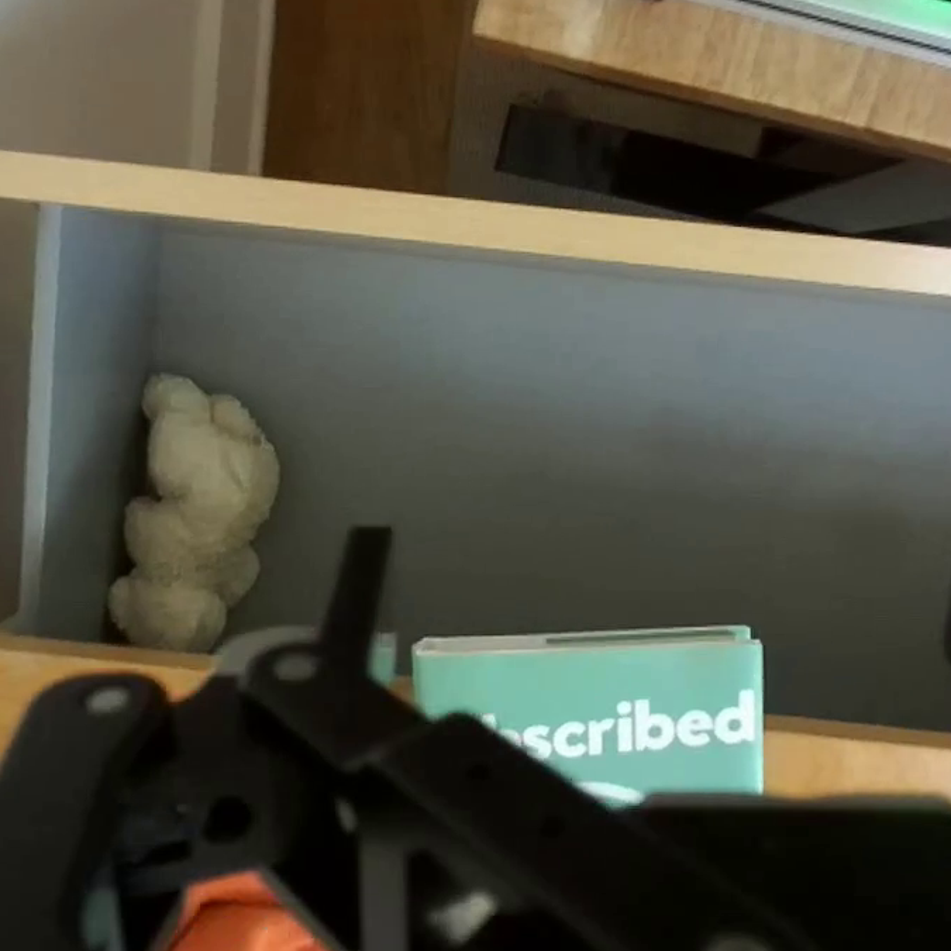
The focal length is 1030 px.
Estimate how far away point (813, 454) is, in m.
0.716
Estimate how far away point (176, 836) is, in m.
0.112
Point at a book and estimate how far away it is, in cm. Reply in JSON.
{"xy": [589, 713], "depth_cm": 47.9}
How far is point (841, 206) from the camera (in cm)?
76.7
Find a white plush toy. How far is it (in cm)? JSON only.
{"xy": [199, 510], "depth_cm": 66.6}
